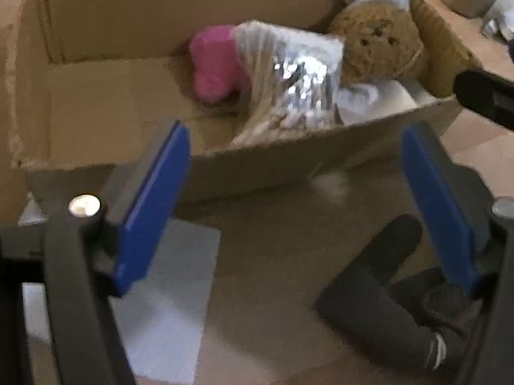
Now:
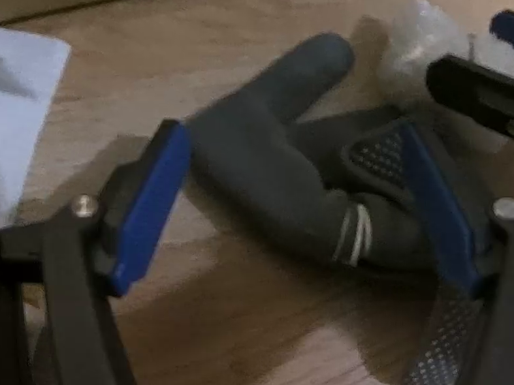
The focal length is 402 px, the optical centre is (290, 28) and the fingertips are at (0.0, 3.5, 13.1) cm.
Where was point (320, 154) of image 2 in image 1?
[409, 304]
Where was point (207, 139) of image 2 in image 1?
[335, 302]
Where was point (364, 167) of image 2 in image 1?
[436, 309]
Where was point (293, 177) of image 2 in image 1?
[396, 320]
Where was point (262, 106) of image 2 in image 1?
[367, 273]
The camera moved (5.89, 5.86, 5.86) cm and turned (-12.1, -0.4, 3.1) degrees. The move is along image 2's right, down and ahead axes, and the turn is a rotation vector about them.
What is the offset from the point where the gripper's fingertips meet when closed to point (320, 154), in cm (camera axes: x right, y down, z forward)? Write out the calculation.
Match in image 1: (409, 304)
Lens distortion: too large to triangulate
Depth by eye ≈ 13.0 cm
Right of the camera = (x - centre x) * depth / focal length = (320 - 290) * 13.0 / 402 = 1.0 cm
Down from the camera = (y - centre y) * depth / focal length = (154 - 28) * 13.0 / 402 = 4.1 cm
From the fingertips = (right, down, depth) - fingertips = (1.0, 4.1, 13.0) - (0.0, 3.5, 13.1) = (1.0, 0.6, -0.1) cm
Between the fingers? yes
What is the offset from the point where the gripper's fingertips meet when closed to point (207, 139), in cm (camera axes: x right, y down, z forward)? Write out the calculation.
Match in image 1: (335, 302)
Lens distortion: too large to triangulate
Depth by eye ≈ 12.4 cm
Right of the camera ≈ -2.7 cm
Down from the camera ≈ 3.6 cm
From the fingertips = (right, down, depth) - fingertips = (-2.7, 3.6, 12.4) - (0.0, 3.5, 13.1) = (-2.7, 0.1, -0.7) cm
Between the fingers? maybe
